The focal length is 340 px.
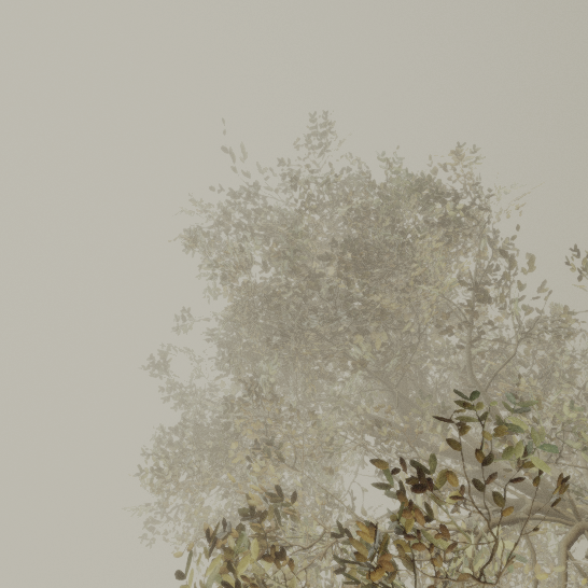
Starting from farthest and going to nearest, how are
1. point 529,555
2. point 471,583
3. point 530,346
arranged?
point 530,346 > point 529,555 > point 471,583

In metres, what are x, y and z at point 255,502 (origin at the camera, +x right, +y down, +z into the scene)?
(-0.39, 2.09, 3.41)

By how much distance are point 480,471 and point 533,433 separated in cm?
616

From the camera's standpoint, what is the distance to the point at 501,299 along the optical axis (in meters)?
5.90

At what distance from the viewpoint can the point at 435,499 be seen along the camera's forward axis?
2.55m

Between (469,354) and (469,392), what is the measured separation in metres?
2.21

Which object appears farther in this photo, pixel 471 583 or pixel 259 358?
pixel 259 358

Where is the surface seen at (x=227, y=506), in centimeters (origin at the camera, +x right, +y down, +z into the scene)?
(-135, 432, 689)

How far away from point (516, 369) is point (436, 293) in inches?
168

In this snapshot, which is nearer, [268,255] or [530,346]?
[268,255]

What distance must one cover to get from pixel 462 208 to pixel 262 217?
166 inches

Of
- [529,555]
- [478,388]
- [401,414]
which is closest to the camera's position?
[529,555]

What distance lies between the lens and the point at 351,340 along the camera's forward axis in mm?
6605

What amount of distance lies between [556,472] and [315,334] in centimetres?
509

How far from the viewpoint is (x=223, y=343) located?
26.7ft

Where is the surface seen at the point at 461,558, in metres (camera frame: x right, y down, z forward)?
(1.73, 2.74, 3.61)

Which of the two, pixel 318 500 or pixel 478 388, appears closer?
pixel 318 500

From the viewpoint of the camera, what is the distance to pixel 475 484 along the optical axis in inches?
93.5

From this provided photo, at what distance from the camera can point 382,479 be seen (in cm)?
919

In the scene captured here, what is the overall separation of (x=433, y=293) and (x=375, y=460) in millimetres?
3662

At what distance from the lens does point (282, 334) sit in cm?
586

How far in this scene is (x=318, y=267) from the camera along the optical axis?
8.22 m

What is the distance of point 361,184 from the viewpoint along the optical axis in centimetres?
814
